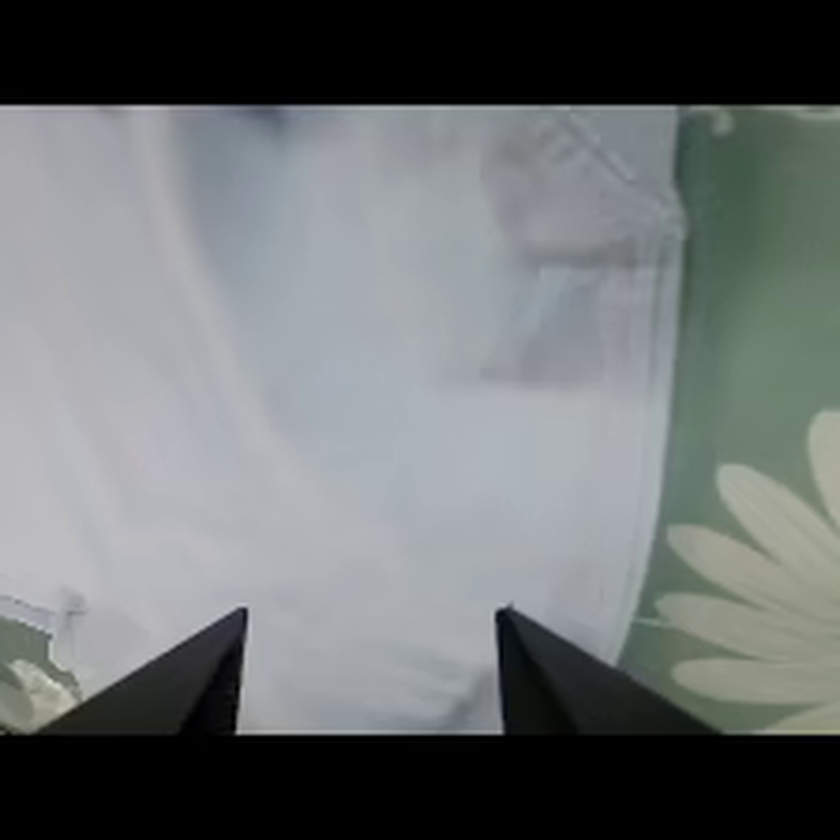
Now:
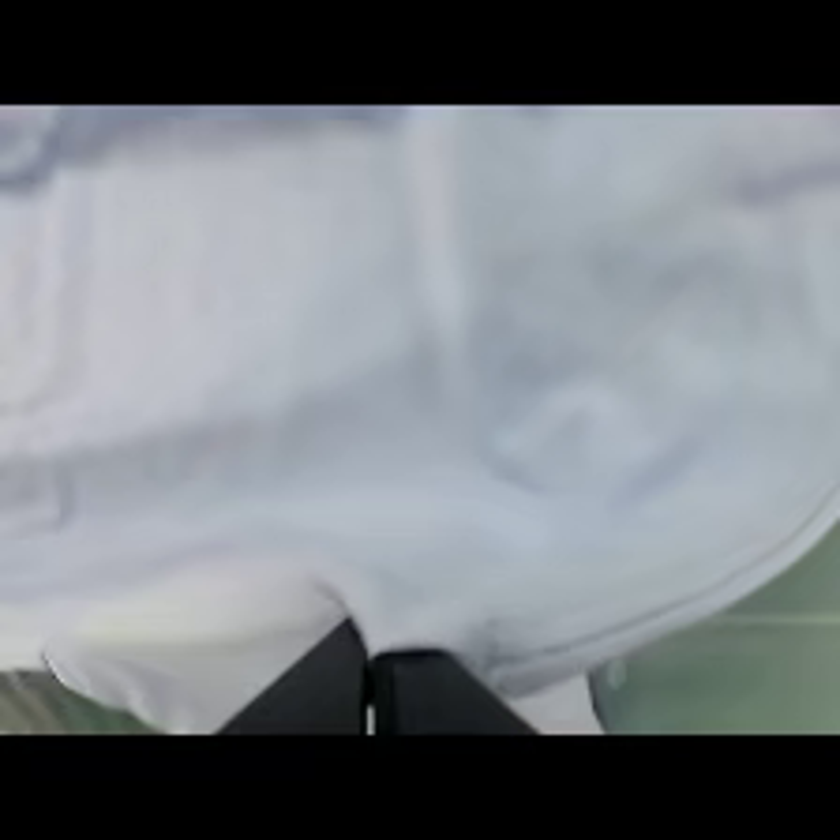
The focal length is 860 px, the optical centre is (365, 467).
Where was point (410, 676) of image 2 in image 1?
on the gripper
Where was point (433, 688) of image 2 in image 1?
on the gripper
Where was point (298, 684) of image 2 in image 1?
on the gripper
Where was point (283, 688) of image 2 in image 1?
on the gripper
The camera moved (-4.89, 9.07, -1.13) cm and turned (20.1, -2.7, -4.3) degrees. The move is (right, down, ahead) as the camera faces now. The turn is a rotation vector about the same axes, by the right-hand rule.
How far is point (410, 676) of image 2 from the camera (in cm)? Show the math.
Same point in image 1: it moves with the camera, so can't triangulate
Estimated depth: about 15.4 cm
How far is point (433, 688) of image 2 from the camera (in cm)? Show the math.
Same point in image 1: it moves with the camera, so can't triangulate
Estimated depth: about 14.9 cm
